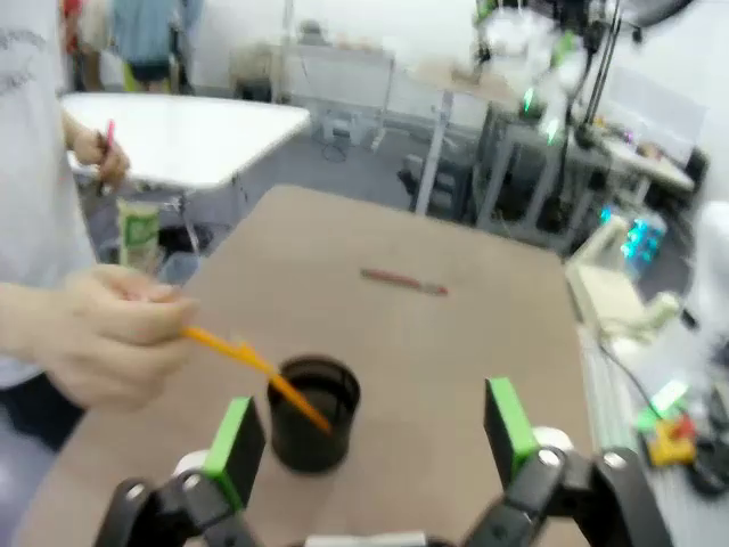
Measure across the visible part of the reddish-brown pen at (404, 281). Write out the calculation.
Actual span ≈ 14.1 cm
Opposite edges: (360, 271), (447, 292)
Span in the image = √((447 − 360)² + (292 − 271)²) = 89 px
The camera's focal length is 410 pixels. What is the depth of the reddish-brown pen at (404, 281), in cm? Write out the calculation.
Depth = focal length × actual span / span in the image = 410 × 14.1 / 89 = 65.0 cm
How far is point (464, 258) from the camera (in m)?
0.720
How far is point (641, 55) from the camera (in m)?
2.780
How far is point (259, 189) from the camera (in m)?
2.662
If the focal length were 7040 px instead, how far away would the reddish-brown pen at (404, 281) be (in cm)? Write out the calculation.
Depth = focal length × actual span / span in the image = 7040 × 14.1 / 89 = 1115.3 cm
